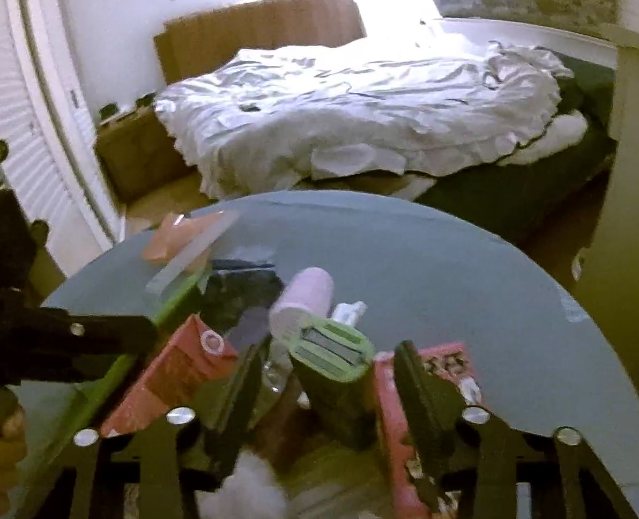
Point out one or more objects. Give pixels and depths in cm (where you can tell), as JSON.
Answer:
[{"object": "dark green box", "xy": [332, 371], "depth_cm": 10.7}, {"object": "pink packet", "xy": [402, 471], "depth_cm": 11.2}, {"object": "red carton", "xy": [177, 377]}]

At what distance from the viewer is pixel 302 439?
15.8 centimetres

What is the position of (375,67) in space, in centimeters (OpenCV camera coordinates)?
(30.7, -107.5, 161.1)

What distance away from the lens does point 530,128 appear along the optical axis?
0.69 m

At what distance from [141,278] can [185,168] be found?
6.235 ft

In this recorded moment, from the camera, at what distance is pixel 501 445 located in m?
0.06

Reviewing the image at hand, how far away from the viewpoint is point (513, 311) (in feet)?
0.64

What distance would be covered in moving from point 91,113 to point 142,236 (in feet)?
7.46

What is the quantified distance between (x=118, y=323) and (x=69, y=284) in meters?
0.27

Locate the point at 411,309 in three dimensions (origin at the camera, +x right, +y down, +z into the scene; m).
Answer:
(0.062, 0.033, 0.216)

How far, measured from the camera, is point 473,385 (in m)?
0.14

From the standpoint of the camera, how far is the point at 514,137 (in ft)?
2.17

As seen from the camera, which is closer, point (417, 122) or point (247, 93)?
point (417, 122)

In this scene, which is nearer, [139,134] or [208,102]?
[208,102]

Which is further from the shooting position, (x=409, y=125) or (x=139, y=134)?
(x=139, y=134)

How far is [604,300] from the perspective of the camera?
451 millimetres

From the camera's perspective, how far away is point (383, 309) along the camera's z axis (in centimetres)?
22.0

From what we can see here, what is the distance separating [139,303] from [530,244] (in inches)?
40.96
